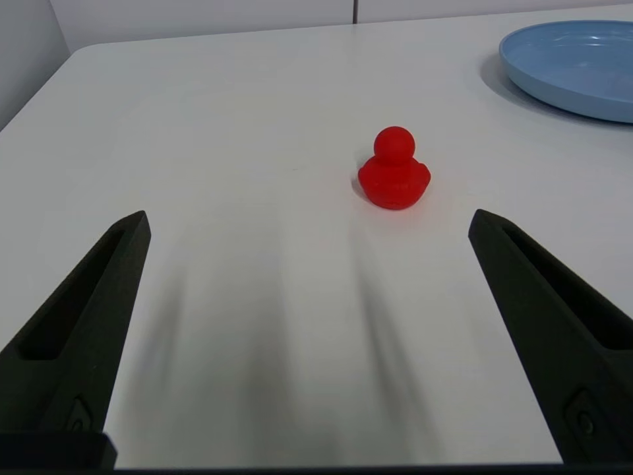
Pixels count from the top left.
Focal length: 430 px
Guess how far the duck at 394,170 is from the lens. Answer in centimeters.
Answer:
27.5
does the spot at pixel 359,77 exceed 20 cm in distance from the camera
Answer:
yep
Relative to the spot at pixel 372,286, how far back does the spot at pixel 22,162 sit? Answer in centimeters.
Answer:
10.3
